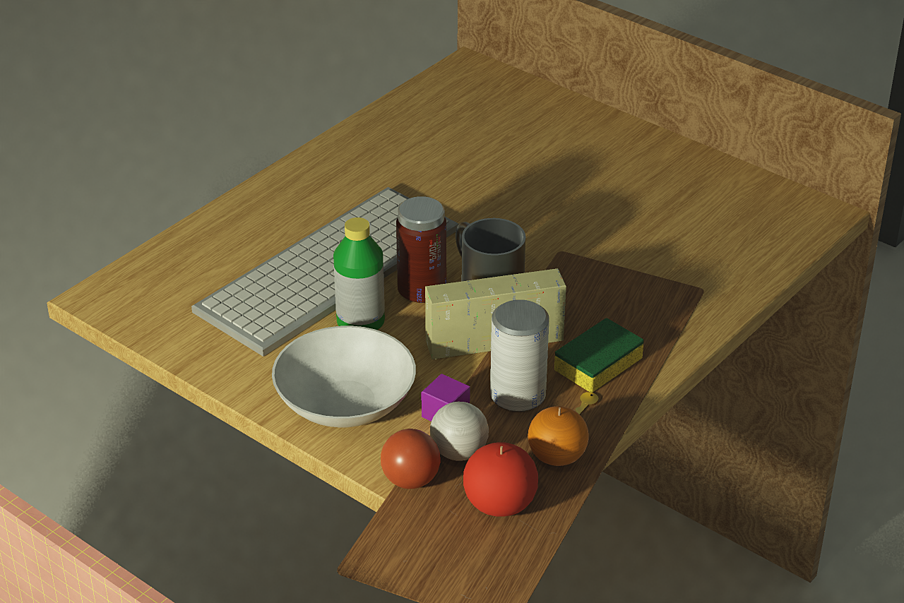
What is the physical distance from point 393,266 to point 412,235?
0.12 m

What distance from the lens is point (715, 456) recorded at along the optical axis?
2.85 m

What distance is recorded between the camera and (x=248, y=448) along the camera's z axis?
10.177 feet

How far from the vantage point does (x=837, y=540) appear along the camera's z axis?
2.93 meters

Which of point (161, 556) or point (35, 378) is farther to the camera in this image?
point (35, 378)

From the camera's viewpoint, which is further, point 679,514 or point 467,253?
point 679,514

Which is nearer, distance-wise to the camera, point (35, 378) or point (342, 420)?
point (342, 420)

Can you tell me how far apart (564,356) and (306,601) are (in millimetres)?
887

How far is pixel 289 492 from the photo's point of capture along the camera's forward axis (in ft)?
9.89

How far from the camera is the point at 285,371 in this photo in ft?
6.89

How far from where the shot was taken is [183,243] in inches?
92.81

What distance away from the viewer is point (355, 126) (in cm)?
258.6

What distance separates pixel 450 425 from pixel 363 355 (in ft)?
0.67

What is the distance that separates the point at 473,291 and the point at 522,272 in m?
0.12

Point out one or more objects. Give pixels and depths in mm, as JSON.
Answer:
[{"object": "jar", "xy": [420, 246], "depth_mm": 2195}, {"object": "bowl", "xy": [344, 375], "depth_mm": 2136}]

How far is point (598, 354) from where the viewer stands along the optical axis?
2126 mm

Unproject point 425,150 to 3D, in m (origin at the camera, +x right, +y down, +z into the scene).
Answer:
(-0.038, -0.216, 2.537)

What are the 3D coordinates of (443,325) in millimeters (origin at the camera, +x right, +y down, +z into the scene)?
(-11, 29, 2136)
